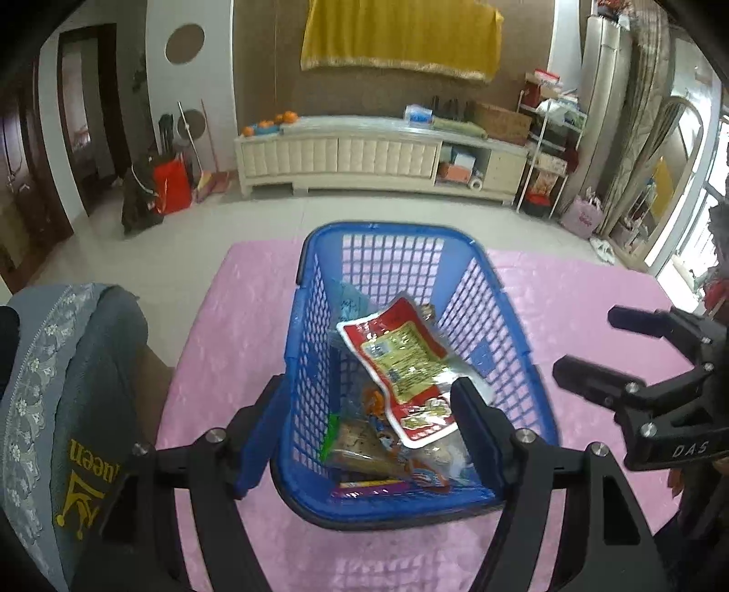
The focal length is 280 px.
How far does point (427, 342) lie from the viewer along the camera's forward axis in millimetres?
242

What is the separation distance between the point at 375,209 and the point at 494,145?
0.789 meters

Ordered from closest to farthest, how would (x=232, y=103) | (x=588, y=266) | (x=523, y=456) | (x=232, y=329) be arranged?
1. (x=523, y=456)
2. (x=232, y=329)
3. (x=588, y=266)
4. (x=232, y=103)

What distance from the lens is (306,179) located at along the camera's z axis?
4.564 feet

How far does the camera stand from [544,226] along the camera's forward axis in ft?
4.852

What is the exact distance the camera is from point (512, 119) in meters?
1.186

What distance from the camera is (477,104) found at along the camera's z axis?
1.265 meters

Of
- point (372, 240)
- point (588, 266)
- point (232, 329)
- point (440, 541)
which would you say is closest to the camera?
point (440, 541)

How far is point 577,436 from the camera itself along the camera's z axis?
0.243 metres

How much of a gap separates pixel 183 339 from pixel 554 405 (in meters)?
1.003

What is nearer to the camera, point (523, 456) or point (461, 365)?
point (523, 456)

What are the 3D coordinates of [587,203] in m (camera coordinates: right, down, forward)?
(1.415, -0.658, 1.295)

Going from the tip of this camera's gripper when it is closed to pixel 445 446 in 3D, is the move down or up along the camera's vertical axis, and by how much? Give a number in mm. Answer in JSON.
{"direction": "down", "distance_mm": 68}

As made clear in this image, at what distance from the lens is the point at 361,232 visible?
27.6 centimetres

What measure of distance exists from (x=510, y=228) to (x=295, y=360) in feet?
5.121

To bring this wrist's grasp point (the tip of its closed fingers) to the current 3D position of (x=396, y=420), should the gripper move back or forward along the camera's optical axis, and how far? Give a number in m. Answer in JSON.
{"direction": "forward", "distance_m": 0.063}

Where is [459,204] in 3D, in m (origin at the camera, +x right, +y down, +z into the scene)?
(0.536, -0.591, 1.499)

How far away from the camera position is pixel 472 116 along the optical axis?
1.353 m

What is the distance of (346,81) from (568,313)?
1651mm

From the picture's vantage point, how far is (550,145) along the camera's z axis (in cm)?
117.6

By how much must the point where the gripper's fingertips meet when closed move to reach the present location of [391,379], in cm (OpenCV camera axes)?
(1.9, 2.5, 9.1)

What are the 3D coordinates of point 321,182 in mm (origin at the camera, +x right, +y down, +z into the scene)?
(-256, -676, 1412)

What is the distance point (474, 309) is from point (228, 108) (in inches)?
72.68

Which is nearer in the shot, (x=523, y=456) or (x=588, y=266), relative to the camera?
(x=523, y=456)

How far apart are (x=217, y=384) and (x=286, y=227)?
1082 mm

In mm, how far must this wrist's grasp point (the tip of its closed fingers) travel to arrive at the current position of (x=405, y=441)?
80
